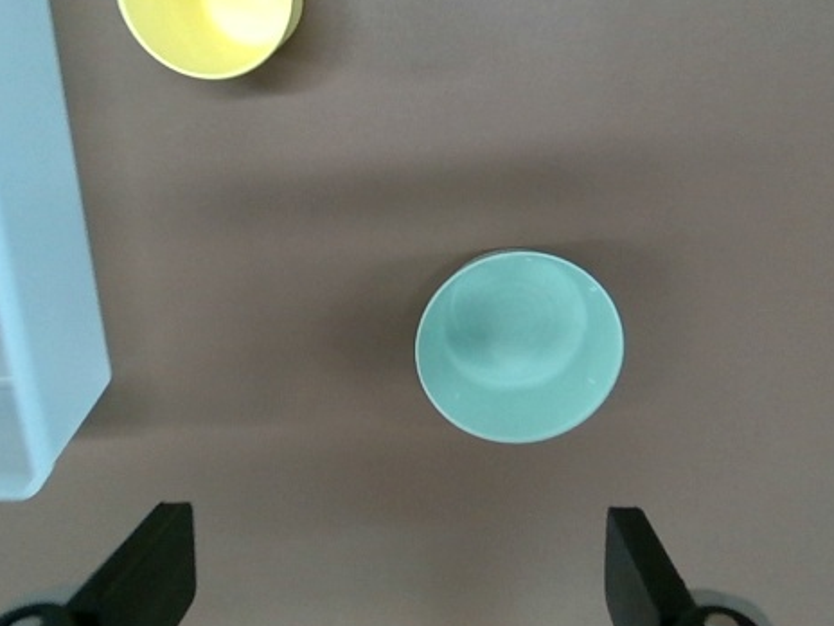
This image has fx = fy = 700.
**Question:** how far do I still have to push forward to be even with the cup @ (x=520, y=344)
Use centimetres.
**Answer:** 29.3 cm

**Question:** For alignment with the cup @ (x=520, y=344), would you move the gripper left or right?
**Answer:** right

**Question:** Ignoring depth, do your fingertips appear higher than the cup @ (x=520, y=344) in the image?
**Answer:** no

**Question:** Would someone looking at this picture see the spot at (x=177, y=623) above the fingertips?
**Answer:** no

